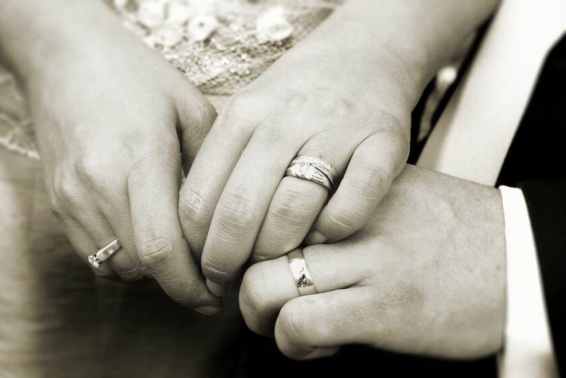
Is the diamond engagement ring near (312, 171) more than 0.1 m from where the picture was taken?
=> Yes.
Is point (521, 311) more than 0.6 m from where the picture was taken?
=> No.
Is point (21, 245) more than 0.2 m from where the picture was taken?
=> Yes.
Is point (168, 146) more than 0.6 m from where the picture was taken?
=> No.
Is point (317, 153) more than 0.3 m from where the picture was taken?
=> No.
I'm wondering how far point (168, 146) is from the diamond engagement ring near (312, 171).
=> About 6.8 cm.
